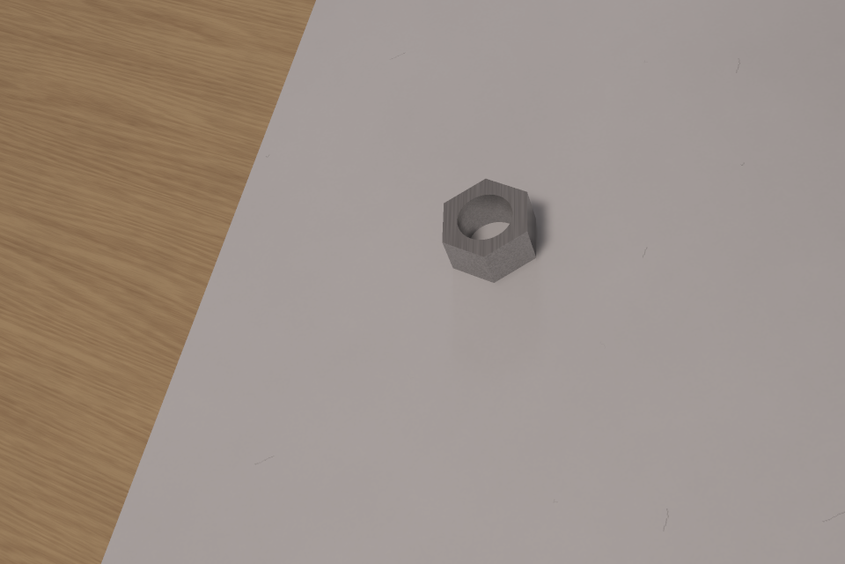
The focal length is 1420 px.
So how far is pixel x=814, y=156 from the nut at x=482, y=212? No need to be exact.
around 7 cm
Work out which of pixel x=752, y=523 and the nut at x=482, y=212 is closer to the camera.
pixel x=752, y=523
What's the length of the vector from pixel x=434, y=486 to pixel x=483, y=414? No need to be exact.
around 2 cm
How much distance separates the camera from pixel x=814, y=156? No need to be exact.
around 31 cm
